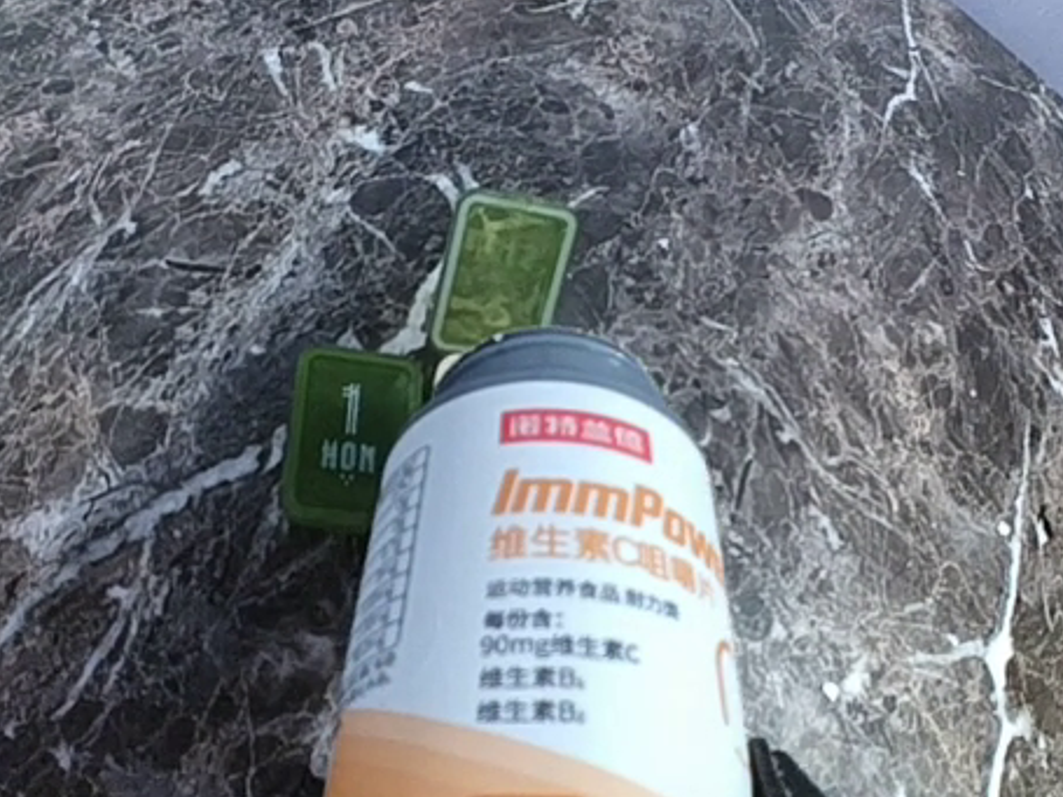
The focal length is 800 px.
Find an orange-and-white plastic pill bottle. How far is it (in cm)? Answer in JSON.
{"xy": [540, 774], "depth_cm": 6.8}
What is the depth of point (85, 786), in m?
0.140
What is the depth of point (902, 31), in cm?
38.7
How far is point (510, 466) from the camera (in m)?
0.099
